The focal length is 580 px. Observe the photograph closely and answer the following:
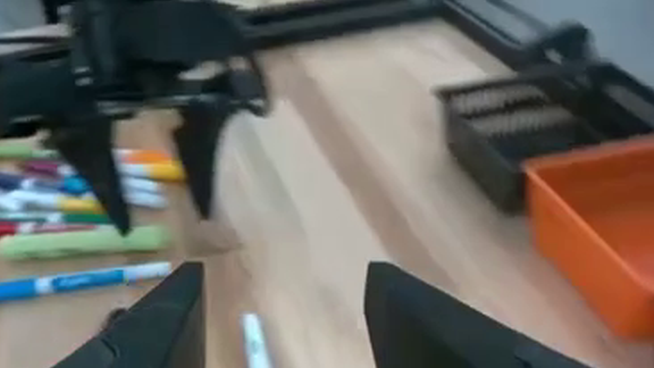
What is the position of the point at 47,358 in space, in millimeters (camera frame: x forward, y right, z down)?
(330, -170, 106)

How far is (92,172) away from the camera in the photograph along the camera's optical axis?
0.326m

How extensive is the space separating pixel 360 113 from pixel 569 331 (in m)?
0.261

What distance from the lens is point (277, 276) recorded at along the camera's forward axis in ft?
1.285

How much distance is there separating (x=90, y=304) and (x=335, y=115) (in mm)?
282

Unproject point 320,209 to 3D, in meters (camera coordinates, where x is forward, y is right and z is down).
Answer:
(0.445, -0.006, 0.020)

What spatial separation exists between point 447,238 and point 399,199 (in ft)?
0.165

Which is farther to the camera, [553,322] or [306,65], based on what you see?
[306,65]

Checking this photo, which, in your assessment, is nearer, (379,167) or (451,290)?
(451,290)

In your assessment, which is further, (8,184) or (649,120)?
(649,120)

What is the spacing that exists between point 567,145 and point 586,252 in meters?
0.177

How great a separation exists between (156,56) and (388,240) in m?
0.208

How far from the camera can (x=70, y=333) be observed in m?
0.345

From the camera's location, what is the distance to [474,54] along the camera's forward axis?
63.9cm

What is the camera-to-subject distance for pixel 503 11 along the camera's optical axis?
9.236 ft

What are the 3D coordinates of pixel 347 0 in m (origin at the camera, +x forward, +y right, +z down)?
(0.711, 0.022, -0.221)

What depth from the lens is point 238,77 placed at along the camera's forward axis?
0.378 metres

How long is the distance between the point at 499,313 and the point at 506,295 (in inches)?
0.65

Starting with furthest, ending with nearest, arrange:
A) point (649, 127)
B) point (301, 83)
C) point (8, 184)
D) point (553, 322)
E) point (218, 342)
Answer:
point (301, 83)
point (649, 127)
point (8, 184)
point (553, 322)
point (218, 342)

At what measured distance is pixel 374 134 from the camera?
52.2 centimetres

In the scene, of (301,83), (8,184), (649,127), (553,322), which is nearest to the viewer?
(553,322)

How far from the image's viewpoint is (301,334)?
355 millimetres

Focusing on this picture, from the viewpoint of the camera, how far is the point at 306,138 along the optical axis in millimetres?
516
